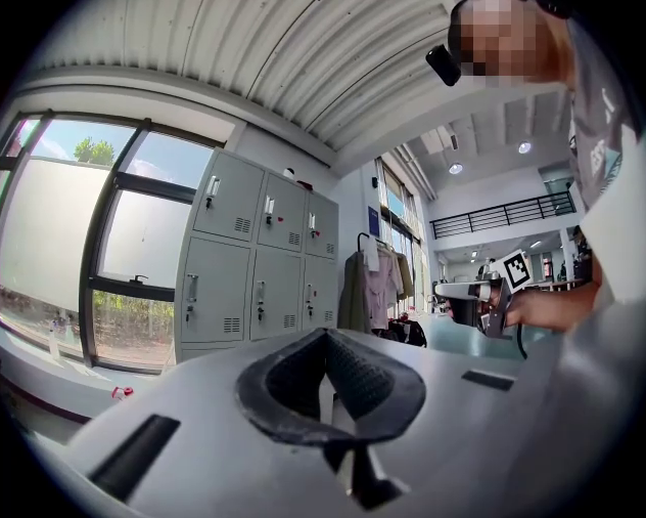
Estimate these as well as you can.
(1) Of the two, the point at column 394, row 215 and the lockers at column 257, row 275, which one is farther back?
Solution: the point at column 394, row 215
(2) Which is closest to the camera between the point at column 434, row 274 and the point at column 389, row 144?
Solution: the point at column 389, row 144
(3) Tell me the distance from the viewpoint to the point at column 304, row 308.
Solution: approx. 0.85 m
(4) Would you say the point at column 359, row 175 or the point at column 374, row 239 is farther from the camera?
Solution: the point at column 359, row 175
(5) how far between the point at column 394, row 215 and the lockers at column 257, row 275
Solution: approx. 3.62 m
